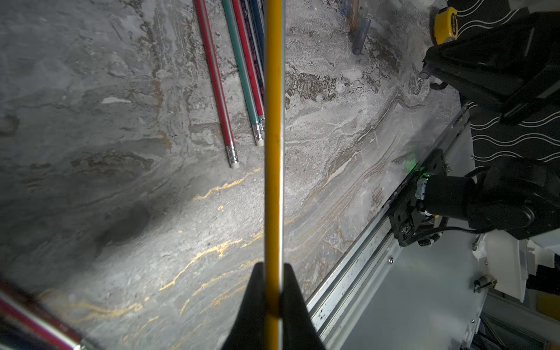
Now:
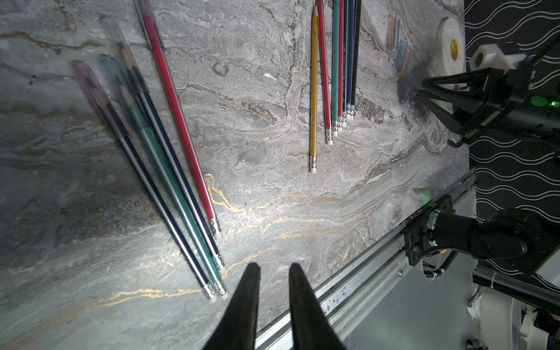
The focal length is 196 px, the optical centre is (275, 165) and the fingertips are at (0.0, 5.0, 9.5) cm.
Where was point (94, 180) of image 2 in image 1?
out of view
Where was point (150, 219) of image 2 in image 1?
out of view
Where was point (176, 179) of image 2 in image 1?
out of view
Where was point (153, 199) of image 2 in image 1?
out of view
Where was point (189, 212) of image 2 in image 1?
out of view
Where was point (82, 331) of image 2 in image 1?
out of view
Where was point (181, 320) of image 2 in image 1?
out of view
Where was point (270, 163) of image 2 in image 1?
[162, 225]
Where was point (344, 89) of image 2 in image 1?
[258, 76]
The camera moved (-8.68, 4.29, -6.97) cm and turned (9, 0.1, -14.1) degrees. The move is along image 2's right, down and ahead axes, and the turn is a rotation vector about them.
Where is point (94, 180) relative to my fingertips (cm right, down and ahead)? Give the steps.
In image 1: out of view, so can't triangulate
Depth by eye: about 13.3 cm
Right of the camera = (x - centre x) * depth / focal length = (94 - 275) * 13.3 / 196 = -12.3 cm
Down from the camera = (y - centre y) * depth / focal length = (180 - 165) * 13.3 / 196 = 1.0 cm
Offset = (right, down, depth) - fingertips = (-12.3, 1.0, 13.3) - (0.0, 5.0, 9.5) = (-12.3, -4.0, 3.8) cm
Is that point where the fingertips would close? no
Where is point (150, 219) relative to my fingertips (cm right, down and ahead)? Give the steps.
In image 1: out of view, so can't triangulate
Depth by eye: about 15.0 cm
Right of the camera: about -9.6 cm
Down from the camera: about 3.9 cm
Offset = (right, down, depth) - fingertips = (-9.6, 3.9, 15.0) - (0.0, 5.0, 9.5) = (-9.6, -1.1, 5.5) cm
Is that point where the fingertips would close? no
